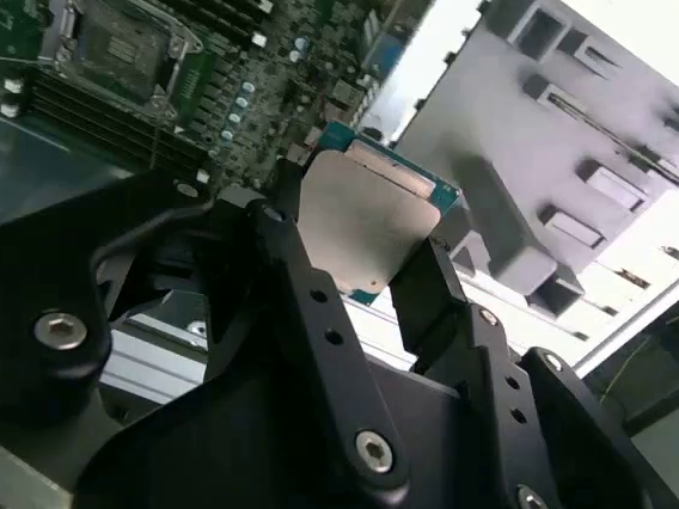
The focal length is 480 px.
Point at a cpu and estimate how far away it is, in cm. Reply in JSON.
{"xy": [368, 216], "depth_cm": 14.7}
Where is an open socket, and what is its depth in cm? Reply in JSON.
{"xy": [123, 43], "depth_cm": 33.5}
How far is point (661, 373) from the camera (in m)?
1.629
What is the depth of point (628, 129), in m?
0.366
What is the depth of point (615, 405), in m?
1.731
